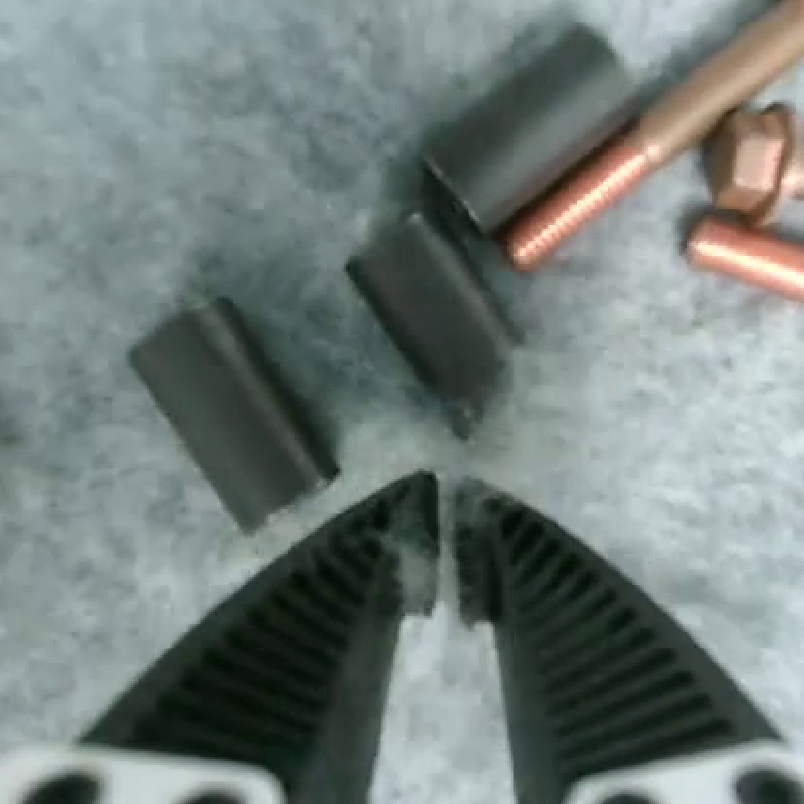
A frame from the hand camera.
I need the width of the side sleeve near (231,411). 0.7 inches
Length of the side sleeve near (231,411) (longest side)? 1.3 inches
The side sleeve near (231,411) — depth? 5.3 inches
